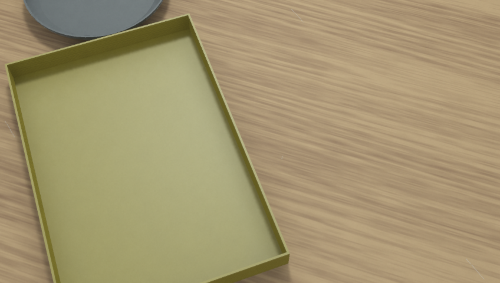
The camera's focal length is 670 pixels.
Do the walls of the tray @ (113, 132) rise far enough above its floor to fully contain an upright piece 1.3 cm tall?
yes

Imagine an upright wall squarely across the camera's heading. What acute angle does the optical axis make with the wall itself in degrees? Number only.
30

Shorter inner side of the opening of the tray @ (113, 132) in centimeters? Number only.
20.8

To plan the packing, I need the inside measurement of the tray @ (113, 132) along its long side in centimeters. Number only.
30.8

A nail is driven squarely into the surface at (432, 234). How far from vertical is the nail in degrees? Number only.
0

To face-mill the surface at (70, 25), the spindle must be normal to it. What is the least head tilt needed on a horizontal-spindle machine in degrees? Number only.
90

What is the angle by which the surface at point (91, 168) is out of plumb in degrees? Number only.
90

